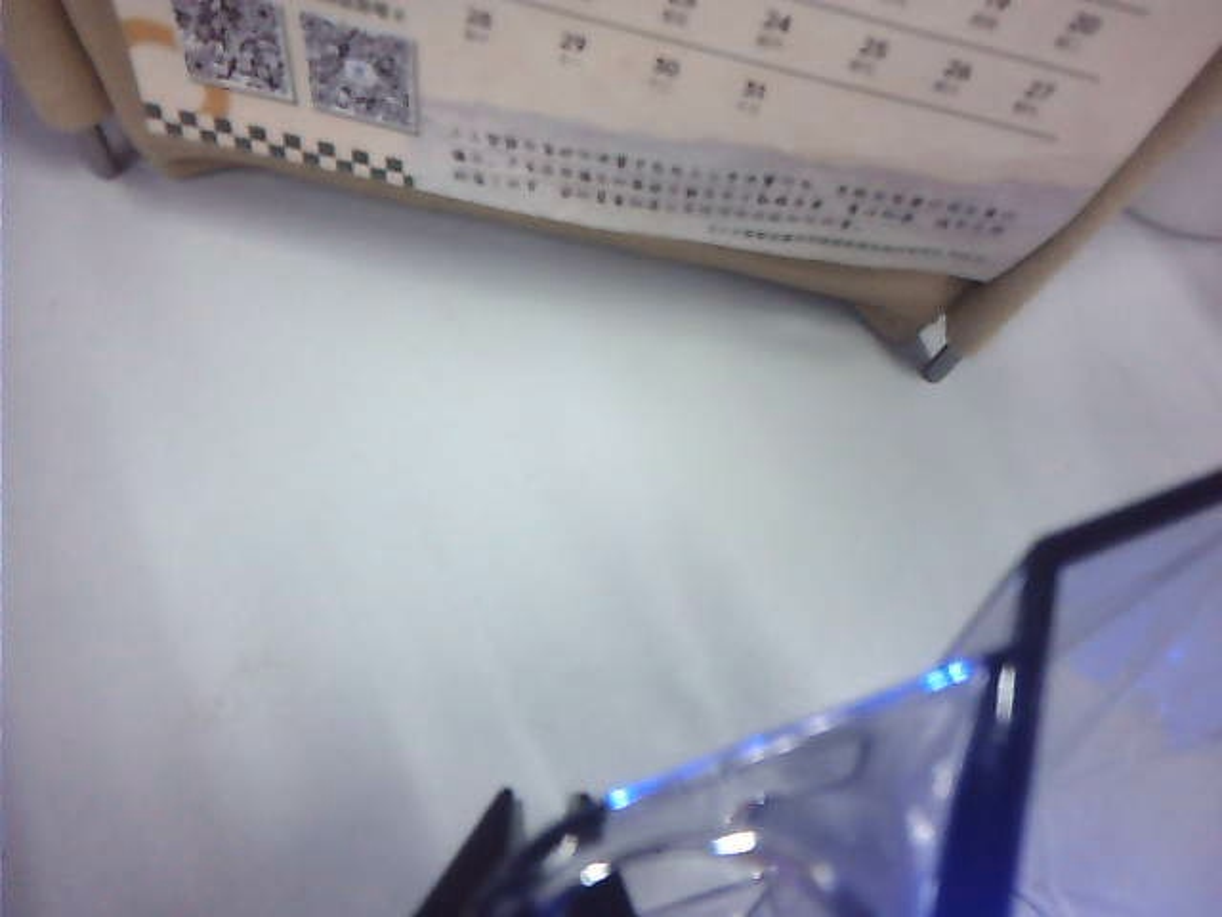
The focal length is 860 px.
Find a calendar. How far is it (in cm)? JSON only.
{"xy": [923, 134], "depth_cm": 13.8}
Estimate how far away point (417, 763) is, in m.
0.15
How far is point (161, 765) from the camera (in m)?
0.15
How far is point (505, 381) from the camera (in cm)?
18.5
